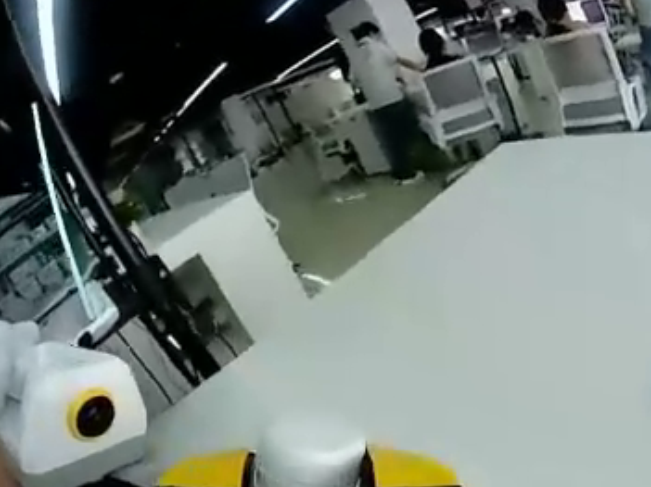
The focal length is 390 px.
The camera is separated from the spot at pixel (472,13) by 267.8cm.
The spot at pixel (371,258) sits 57.5cm from the camera.
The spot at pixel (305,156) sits 500.3cm from the camera.
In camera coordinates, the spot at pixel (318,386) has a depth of 36.1cm.
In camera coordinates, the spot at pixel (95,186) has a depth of 48.9cm.
